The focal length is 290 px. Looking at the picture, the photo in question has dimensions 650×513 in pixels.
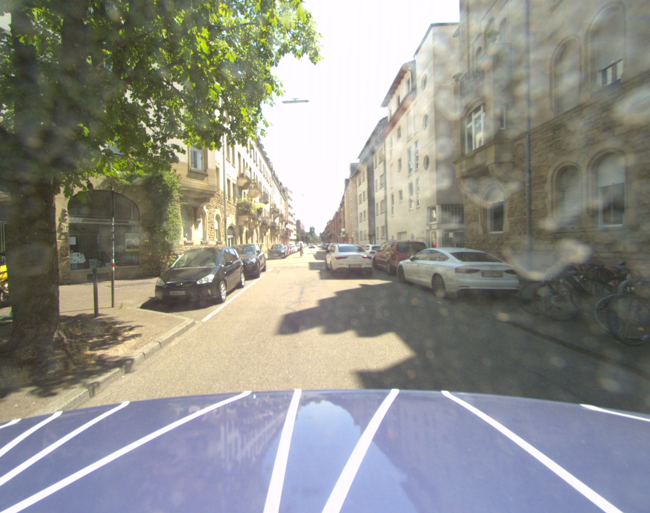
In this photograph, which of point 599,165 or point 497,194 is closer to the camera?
point 599,165

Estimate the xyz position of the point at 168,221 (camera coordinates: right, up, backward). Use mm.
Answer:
(-7643, 1707, -13151)

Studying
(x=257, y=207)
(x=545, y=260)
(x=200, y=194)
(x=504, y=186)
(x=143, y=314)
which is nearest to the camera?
(x=143, y=314)

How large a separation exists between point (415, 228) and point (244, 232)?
16916mm

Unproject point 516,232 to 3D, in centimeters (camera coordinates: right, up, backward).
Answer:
(746, 95, -1213)

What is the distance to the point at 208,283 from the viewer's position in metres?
7.29

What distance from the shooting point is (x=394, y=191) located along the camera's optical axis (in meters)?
27.4

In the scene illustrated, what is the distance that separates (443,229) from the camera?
18.8 metres

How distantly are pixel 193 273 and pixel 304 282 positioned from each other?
17.4ft

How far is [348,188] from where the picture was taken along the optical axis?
55.8 m

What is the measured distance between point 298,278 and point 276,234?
4477 centimetres

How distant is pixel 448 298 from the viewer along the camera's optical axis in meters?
7.79

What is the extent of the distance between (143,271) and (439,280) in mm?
12478

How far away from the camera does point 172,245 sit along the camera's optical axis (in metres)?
13.1

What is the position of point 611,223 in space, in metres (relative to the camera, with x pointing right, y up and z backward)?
(9.83, 1.17, -10.95)

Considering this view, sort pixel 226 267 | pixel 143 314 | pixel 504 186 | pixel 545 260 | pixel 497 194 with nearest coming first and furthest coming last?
pixel 143 314
pixel 226 267
pixel 545 260
pixel 504 186
pixel 497 194

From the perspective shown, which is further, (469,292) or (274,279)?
(274,279)

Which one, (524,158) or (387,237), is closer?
(524,158)

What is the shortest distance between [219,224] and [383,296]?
53.9 ft

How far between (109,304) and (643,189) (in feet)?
46.3

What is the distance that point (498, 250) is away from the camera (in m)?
13.1

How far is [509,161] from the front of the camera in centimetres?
1191

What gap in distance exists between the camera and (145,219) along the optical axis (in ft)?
42.0
